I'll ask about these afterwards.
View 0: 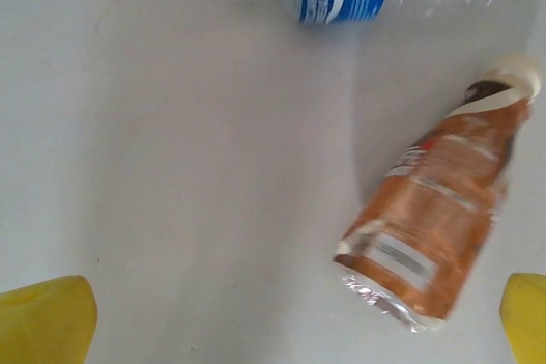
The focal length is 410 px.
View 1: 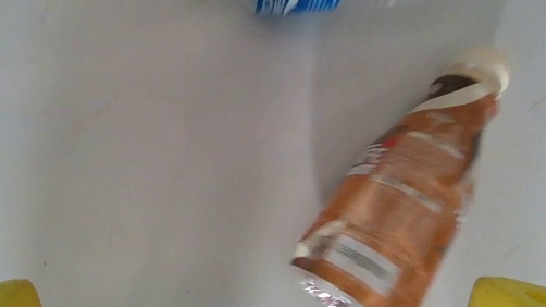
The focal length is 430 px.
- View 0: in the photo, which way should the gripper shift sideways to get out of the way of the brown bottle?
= left
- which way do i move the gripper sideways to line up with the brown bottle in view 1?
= right
